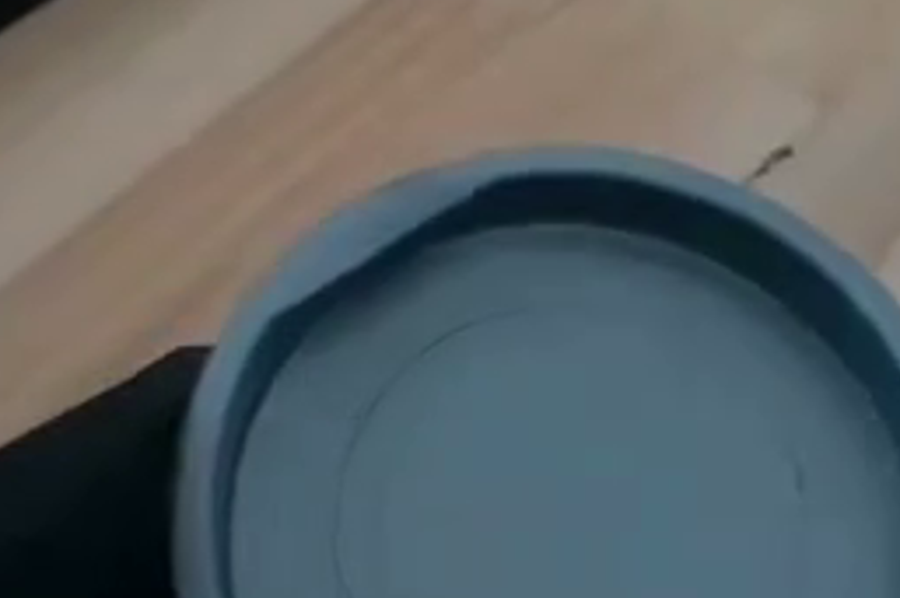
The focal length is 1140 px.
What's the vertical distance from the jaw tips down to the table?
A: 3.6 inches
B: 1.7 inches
B
